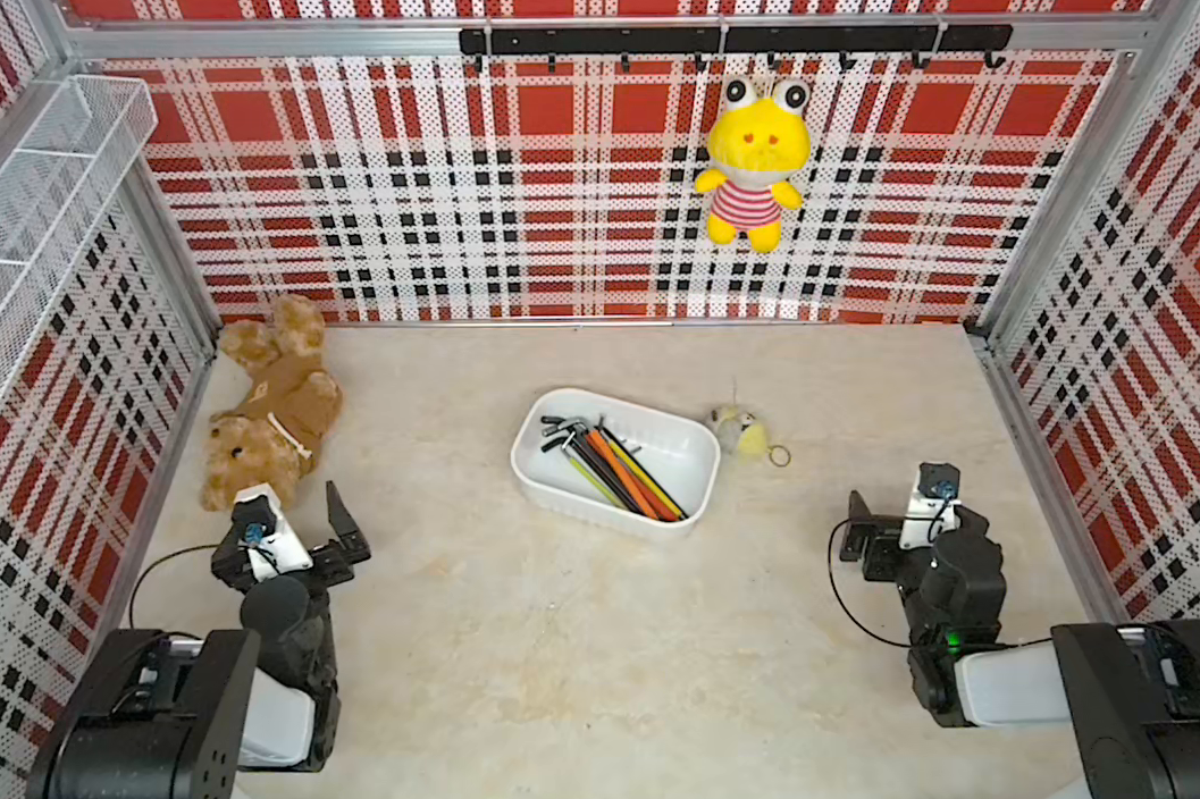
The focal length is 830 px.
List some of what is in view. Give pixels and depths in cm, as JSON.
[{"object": "yellow frog plush toy", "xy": [757, 139], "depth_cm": 93.0}, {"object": "black hook rail", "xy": [698, 41], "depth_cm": 90.5}]
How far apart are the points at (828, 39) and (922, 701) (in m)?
0.683
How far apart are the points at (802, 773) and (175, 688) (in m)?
0.611
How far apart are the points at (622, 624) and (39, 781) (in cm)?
60.5
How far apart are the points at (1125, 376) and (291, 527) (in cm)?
96.7
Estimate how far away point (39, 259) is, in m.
0.716
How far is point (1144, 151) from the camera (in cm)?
96.1
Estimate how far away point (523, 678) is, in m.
0.905
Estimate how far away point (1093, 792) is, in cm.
49.7
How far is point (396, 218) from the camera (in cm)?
115.2
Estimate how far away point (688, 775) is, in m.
0.841
